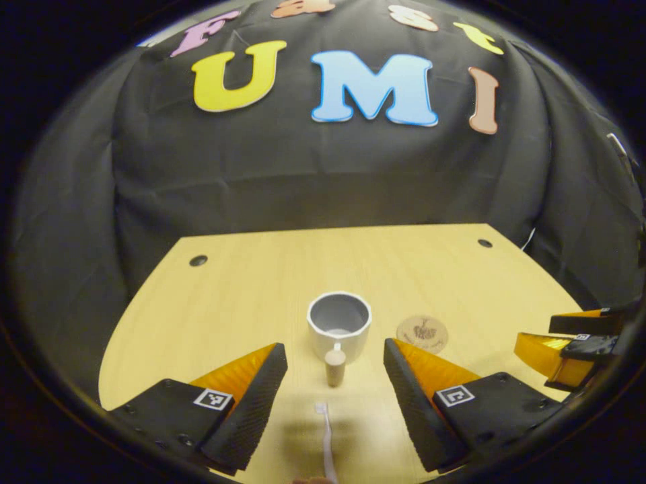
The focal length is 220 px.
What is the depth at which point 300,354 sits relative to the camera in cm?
29.1

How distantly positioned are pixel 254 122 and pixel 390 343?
2.248 ft

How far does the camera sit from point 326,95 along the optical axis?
48.8 centimetres

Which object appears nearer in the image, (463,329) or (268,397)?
(268,397)

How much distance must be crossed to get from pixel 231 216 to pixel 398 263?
562mm

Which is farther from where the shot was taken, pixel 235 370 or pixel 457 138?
pixel 457 138

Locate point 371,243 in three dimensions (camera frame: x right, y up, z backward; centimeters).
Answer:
(13.4, -0.5, -59.1)

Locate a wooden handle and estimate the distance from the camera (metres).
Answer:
(335, 368), 0.187 metres

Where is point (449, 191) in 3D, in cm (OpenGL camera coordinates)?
(42.3, 19.5, -61.5)

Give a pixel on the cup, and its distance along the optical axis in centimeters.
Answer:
(338, 324), 31.8 centimeters

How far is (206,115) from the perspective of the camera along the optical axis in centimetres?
49.9

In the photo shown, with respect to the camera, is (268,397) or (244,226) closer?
(268,397)

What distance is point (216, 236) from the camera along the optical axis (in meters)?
0.66

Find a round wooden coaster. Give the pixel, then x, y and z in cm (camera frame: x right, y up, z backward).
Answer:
(423, 334), at (17.1, -17.8, -30.7)

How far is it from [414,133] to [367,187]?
0.842 ft

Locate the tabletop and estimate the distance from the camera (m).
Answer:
(233, 303), 0.390 m

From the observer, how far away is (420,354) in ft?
0.35

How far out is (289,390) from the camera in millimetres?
231

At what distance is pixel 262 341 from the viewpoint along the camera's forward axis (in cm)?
31.1

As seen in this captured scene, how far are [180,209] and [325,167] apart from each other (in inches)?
21.89

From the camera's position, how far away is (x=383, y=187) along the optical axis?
0.64 metres
